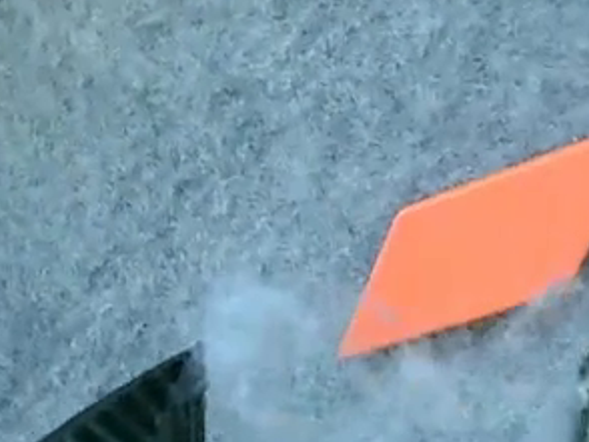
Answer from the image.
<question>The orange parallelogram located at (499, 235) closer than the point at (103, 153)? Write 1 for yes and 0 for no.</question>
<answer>1</answer>
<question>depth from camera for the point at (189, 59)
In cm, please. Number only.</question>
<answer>20.1</answer>
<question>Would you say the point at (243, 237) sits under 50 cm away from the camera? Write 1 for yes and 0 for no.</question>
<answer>1</answer>
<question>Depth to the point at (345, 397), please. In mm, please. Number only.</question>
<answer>198</answer>
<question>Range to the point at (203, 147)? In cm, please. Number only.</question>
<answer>20.2</answer>
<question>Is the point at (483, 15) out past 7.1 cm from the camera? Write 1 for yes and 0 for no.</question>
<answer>1</answer>
